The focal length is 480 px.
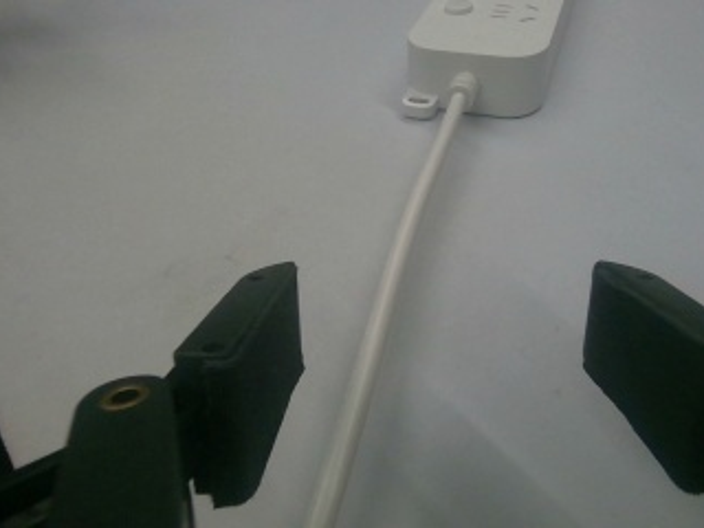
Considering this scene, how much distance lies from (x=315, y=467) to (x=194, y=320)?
0.069 metres

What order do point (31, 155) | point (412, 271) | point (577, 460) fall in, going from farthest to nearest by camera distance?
point (31, 155) > point (412, 271) > point (577, 460)

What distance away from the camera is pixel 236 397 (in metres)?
0.069

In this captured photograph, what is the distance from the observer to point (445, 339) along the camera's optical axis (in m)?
0.149

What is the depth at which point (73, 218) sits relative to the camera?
213 millimetres

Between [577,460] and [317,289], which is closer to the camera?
[577,460]

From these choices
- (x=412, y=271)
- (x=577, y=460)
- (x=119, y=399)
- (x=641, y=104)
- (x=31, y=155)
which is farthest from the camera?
(x=31, y=155)

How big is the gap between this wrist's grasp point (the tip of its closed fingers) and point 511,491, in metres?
0.055

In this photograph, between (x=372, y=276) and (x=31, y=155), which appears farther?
(x=31, y=155)

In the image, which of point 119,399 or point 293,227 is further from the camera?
point 293,227

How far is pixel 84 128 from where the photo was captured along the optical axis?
0.864ft

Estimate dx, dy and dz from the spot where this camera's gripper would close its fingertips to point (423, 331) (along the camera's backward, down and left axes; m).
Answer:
(-0.041, 0.013, -0.005)

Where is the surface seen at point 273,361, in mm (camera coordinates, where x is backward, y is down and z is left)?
(-84, 17, 13)

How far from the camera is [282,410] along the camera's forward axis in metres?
0.090

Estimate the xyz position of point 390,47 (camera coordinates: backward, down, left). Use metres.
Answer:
(-0.283, -0.129, -0.023)

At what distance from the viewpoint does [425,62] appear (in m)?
0.218

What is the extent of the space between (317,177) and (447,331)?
9.6 centimetres

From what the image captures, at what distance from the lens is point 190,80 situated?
285 mm

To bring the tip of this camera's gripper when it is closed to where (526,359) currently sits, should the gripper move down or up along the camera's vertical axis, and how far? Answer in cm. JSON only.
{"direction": "down", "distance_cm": 2.1}

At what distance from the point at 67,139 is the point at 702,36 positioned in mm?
347

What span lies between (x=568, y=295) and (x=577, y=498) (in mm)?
64

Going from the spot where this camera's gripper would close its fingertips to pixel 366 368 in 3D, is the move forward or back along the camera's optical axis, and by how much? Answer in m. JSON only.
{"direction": "forward", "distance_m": 0.025}

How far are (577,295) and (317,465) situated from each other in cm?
9.8

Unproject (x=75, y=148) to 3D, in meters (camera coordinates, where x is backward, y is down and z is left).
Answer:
(-0.251, -0.058, 0.139)

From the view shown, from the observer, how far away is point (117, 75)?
299 millimetres

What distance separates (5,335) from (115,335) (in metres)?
0.041

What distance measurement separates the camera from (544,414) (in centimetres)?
13.0
